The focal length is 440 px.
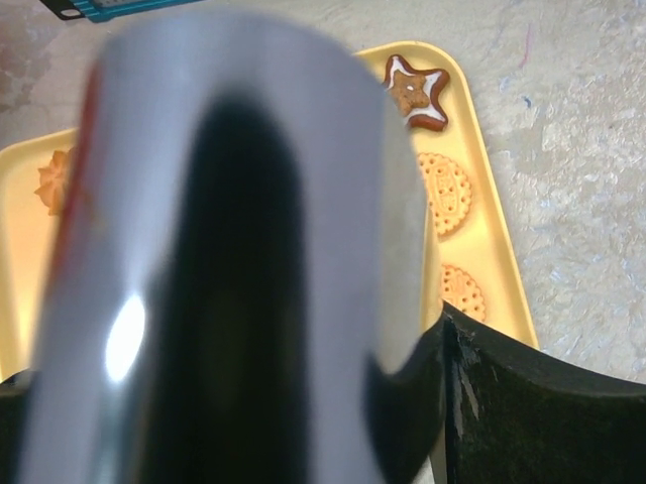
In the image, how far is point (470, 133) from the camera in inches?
9.89

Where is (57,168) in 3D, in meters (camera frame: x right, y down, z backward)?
(-0.168, -0.046, -0.271)

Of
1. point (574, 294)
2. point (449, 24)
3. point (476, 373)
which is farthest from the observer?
point (449, 24)

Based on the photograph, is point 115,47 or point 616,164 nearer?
point 616,164

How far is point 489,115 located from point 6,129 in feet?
1.012

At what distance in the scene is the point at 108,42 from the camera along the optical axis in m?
0.285

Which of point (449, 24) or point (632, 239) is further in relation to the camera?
point (449, 24)

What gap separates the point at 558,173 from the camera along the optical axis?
10.00 inches

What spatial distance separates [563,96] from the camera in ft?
0.848

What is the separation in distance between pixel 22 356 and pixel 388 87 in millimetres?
276

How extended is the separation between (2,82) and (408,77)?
0.267 metres

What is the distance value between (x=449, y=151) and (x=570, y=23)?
0.352 ft

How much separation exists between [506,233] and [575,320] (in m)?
0.063

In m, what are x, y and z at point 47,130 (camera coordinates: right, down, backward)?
(-0.181, -0.073, -0.282)

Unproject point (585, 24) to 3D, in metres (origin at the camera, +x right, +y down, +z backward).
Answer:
(0.155, -0.128, -0.262)

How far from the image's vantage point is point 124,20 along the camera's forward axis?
0.285m

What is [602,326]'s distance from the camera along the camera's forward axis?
0.799 feet

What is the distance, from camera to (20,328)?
266 mm

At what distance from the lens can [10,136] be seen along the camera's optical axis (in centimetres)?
28.3

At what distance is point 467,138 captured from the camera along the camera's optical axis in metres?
0.254

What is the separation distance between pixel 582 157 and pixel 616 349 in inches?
4.28

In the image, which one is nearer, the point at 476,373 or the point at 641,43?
the point at 476,373

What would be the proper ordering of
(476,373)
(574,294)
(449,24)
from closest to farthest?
(476,373)
(574,294)
(449,24)
